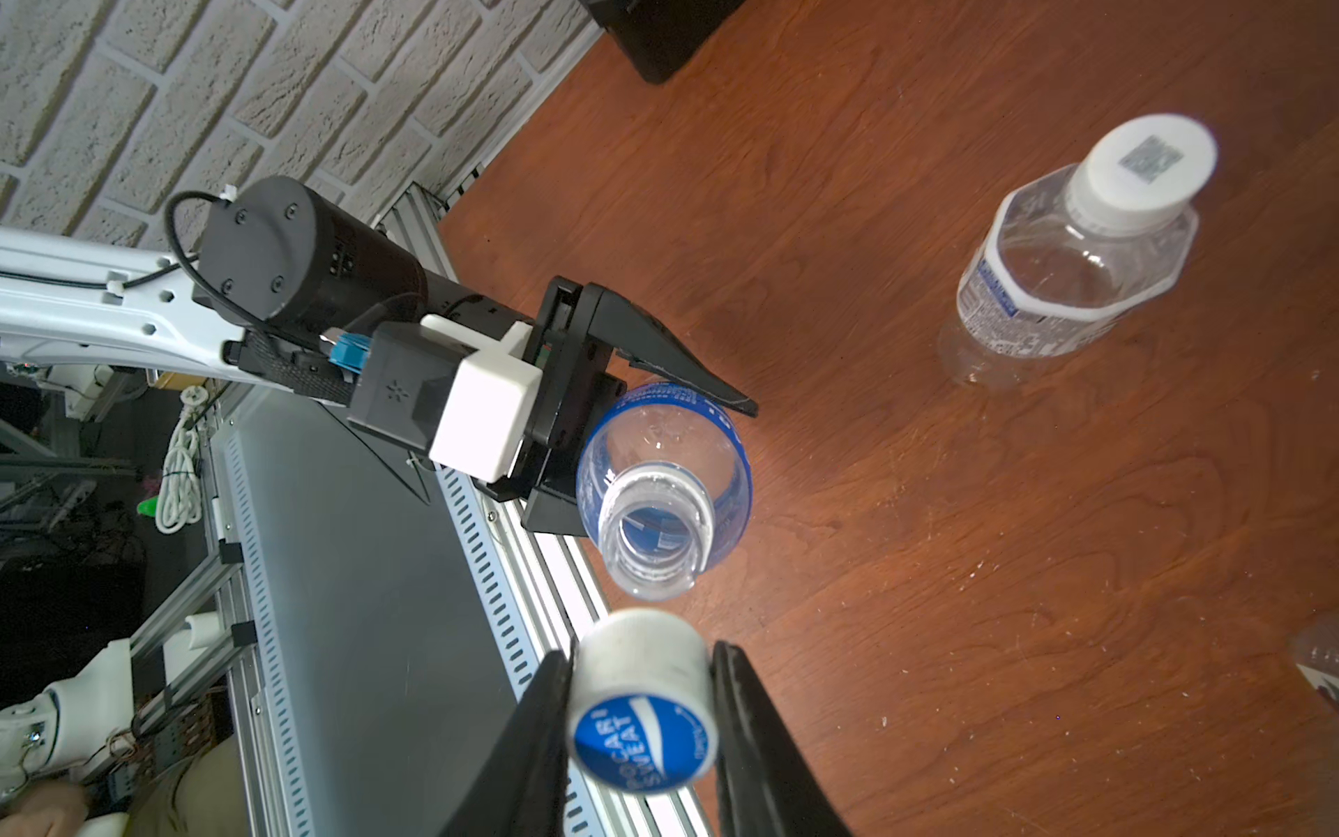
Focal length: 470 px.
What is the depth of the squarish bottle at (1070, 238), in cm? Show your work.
True size ≈ 5.8 cm
Edges: (1035, 181), (1118, 316)
Size in pixels = √((1118 − 1035)² + (316 − 181)²) = 158 px
Distance = focal length × true size / size in pixels = 470 × 5.8 / 158 = 17.3 cm
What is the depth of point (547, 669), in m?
0.087
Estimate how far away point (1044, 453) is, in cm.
31.3
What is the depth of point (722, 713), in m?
0.079
